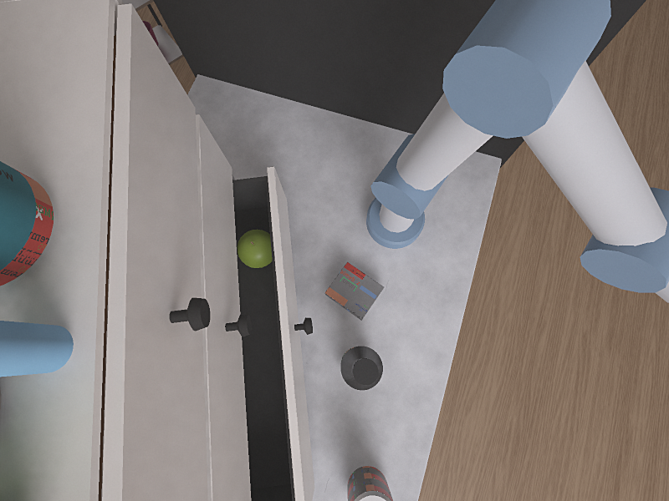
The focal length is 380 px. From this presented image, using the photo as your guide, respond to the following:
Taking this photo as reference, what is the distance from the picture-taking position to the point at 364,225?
2.397 ft

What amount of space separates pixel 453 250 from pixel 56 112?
62.2cm

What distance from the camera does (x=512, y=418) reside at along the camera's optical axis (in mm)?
1325

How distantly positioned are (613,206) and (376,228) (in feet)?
1.27

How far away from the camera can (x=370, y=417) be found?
0.64 meters

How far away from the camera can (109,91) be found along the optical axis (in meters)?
0.28

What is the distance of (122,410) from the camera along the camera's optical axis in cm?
23.0

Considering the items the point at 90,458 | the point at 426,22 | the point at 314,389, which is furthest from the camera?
the point at 314,389

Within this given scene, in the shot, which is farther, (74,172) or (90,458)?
(74,172)

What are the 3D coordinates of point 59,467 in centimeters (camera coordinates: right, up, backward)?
(-15.6, -12.3, -21.3)

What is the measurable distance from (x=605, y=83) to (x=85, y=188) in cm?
208.2

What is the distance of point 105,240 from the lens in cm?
25.4

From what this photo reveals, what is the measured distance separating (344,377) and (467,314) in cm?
102.5

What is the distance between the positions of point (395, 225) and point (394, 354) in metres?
0.23

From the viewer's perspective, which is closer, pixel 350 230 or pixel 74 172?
pixel 74 172

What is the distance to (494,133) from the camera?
0.992 ft

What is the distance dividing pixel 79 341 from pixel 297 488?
14.72 inches

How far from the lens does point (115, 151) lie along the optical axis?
0.28 m

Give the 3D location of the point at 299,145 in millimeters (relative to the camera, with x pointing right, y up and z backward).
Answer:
(-72, 217, -777)

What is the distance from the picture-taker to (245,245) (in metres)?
0.65

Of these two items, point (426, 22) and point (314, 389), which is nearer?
point (426, 22)

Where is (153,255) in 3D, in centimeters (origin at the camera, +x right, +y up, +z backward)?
(-14.1, -0.4, -29.3)

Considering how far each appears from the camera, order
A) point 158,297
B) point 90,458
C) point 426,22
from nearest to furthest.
point 90,458 < point 158,297 < point 426,22
